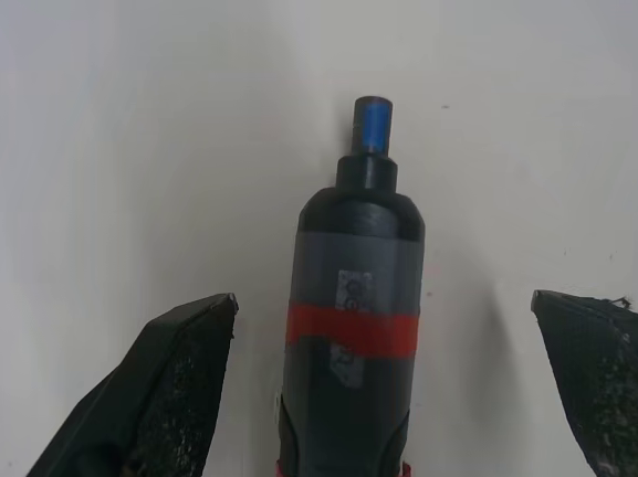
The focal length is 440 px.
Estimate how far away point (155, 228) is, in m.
0.117
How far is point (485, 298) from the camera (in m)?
0.119
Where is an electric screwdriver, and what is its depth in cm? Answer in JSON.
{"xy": [352, 341], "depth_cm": 9.1}
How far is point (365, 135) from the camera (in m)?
0.103
